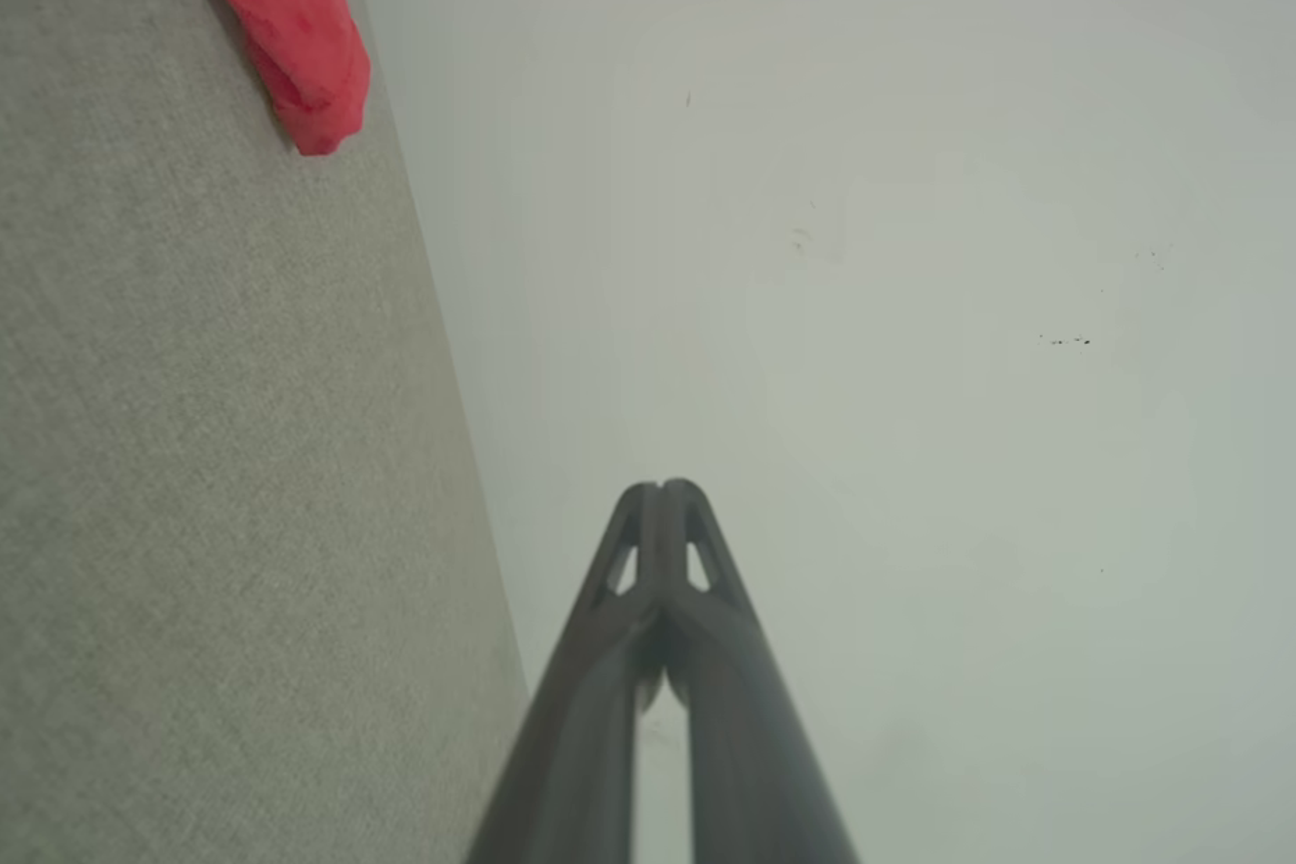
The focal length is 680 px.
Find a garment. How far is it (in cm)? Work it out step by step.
Location: (301, 57)
Edges: (257, 70), (357, 28)
Span in pixels = √((357 - 257)² + (70 - 28)²) = 108 px
Physical span ≈ 3.3 cm
Distance from the camera = focal length · physical span / span in pixels = 680 · 3.3 / 108 = 20.8 cm
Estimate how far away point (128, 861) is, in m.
0.156
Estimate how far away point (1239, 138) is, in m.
0.427
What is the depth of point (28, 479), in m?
0.133
